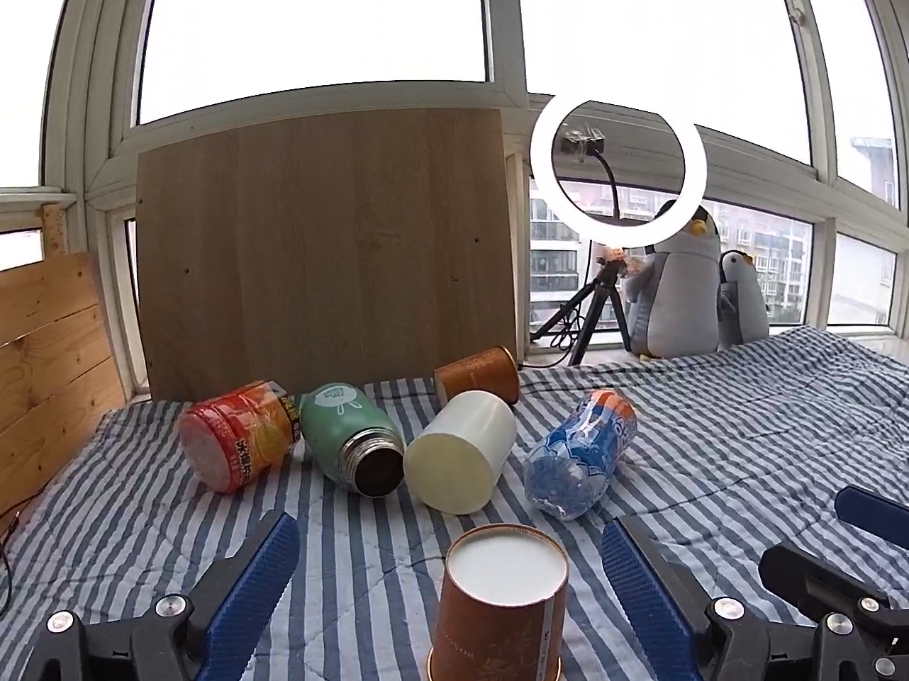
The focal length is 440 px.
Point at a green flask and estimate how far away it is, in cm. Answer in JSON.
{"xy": [348, 439], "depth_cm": 34.1}
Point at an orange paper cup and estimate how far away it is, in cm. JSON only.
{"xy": [498, 627], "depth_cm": 15.5}
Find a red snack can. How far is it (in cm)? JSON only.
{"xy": [236, 436], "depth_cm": 34.1}
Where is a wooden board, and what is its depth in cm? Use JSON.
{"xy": [330, 251], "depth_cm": 54.8}
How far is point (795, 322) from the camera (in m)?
0.905
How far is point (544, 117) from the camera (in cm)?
52.3
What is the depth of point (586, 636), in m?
0.218
